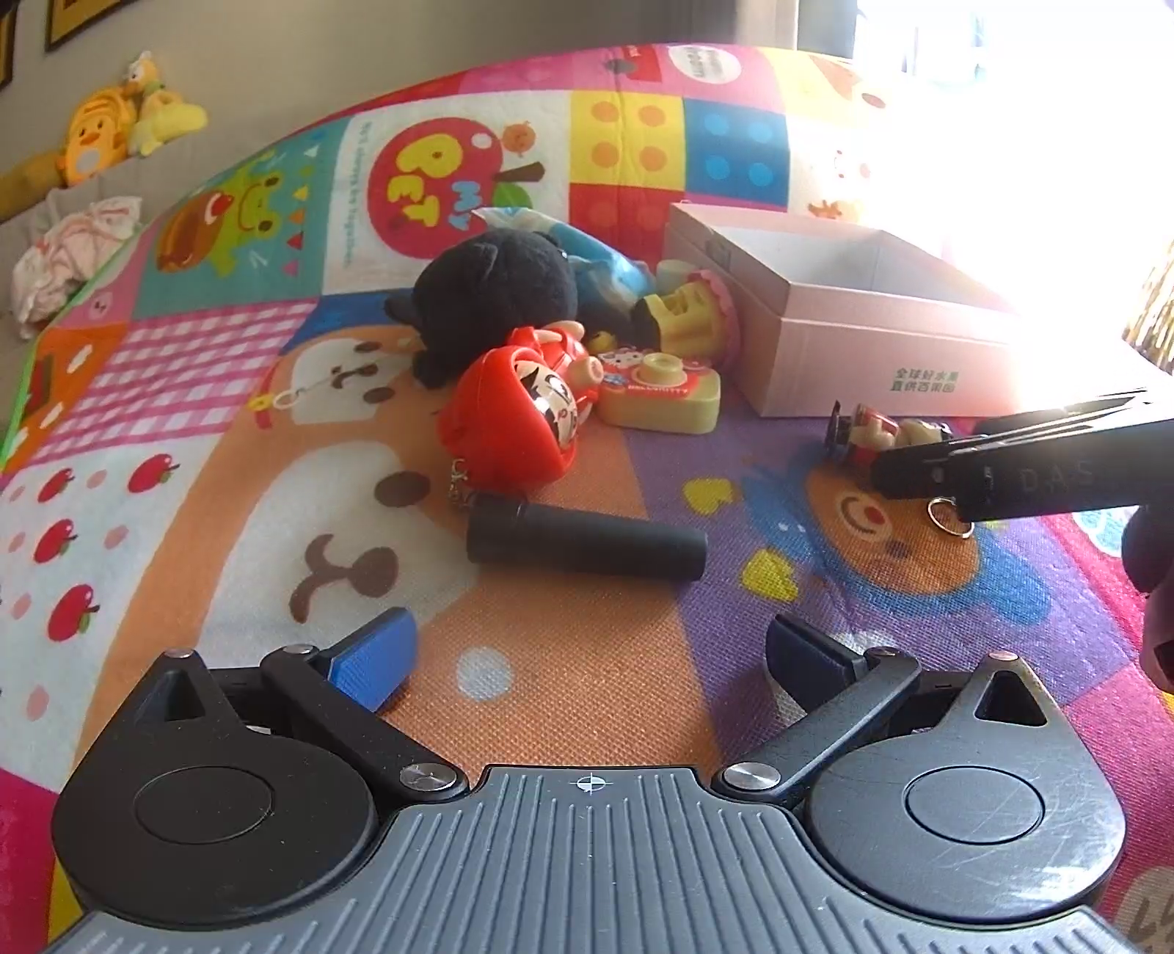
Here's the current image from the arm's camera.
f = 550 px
Should the operator aim the camera further left or right to frame the keychain in the middle?
right
Which word wrongly describes where the black plush is relative to the keychain, right or left?
right
Suppose the picture is drawn on a screen starting at its top row. Which shows up first, the black cylinder located at (583, 540) or the black plush?
the black plush
